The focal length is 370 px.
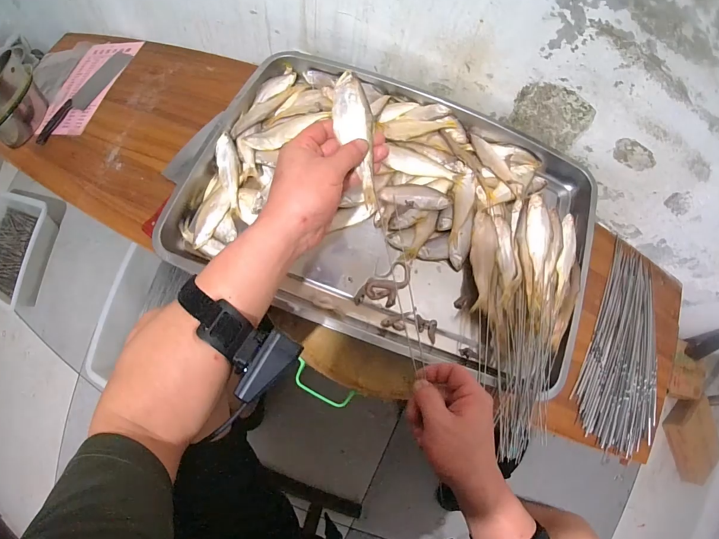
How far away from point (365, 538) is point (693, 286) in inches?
39.31

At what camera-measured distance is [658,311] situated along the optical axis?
576 mm

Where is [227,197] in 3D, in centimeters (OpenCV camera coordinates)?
(-18.9, -10.5, 49.1)

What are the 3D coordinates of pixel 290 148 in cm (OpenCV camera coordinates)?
(-6.4, -11.1, 31.5)

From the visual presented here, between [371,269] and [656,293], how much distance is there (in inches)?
24.55

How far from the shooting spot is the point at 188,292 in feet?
0.93

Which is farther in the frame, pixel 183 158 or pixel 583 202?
pixel 183 158

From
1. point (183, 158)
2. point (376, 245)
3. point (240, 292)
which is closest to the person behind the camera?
point (240, 292)

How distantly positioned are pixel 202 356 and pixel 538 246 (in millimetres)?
408

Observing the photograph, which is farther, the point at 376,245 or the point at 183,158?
the point at 183,158

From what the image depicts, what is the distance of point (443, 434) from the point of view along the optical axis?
0.28 m

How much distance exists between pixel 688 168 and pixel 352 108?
1.714 feet

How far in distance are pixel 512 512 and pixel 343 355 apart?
27.5 cm

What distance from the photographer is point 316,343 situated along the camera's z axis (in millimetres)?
458

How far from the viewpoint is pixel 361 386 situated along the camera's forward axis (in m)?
0.45

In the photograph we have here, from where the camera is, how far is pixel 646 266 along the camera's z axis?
61.2cm

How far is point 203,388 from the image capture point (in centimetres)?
25.7

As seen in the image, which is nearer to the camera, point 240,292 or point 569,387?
point 240,292

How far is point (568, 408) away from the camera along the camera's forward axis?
51.4 cm

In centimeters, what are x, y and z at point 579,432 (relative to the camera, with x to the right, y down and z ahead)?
(37.7, 28.0, 50.0)

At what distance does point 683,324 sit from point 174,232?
1871 mm

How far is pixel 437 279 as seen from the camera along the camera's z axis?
1.624ft

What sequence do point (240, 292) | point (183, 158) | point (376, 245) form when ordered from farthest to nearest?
1. point (183, 158)
2. point (376, 245)
3. point (240, 292)
